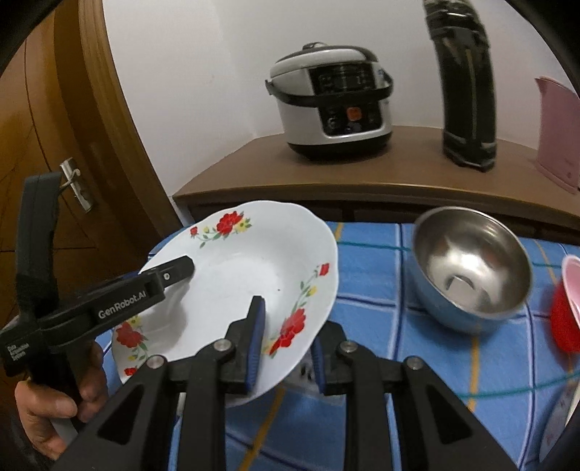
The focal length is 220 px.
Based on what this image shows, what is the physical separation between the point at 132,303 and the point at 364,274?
20.2 centimetres

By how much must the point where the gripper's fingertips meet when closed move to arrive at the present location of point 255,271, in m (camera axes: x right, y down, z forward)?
(-0.022, -0.018, 0.036)

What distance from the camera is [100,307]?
0.079 meters

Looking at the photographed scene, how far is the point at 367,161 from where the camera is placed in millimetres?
325

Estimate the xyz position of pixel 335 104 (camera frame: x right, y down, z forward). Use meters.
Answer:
(0.076, -0.209, 0.269)

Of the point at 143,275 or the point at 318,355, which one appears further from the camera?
the point at 143,275

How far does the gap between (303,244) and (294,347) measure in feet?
0.234

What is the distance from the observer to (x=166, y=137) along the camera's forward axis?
1.289ft

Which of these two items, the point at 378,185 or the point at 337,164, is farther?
the point at 337,164

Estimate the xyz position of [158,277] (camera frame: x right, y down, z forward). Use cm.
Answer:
(-7.5, 1.8, 11.8)

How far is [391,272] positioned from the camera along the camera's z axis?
0.206m

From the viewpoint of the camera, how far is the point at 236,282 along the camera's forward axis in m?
0.165

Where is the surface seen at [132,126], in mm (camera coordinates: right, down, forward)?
(-294, -236, 309)

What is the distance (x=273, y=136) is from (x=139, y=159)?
0.422m

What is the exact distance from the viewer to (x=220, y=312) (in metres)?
0.149

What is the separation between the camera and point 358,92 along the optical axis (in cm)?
25.3

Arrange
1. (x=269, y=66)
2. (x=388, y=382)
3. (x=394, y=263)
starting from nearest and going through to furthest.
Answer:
1. (x=388, y=382)
2. (x=394, y=263)
3. (x=269, y=66)

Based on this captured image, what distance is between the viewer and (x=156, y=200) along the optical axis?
1.307 ft

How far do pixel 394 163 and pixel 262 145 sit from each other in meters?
0.392

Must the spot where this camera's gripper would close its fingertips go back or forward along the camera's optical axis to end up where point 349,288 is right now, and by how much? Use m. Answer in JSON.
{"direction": "forward", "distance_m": 0.078}

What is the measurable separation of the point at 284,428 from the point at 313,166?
359 mm

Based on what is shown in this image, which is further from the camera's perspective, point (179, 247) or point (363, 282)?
point (363, 282)

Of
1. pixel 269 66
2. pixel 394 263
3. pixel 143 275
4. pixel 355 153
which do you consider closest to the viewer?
pixel 143 275

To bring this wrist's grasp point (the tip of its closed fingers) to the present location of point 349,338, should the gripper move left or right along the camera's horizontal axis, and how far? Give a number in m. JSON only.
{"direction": "right", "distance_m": 0.054}

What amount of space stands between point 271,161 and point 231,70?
1.383 ft

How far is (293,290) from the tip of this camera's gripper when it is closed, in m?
0.013

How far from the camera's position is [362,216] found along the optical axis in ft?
1.000
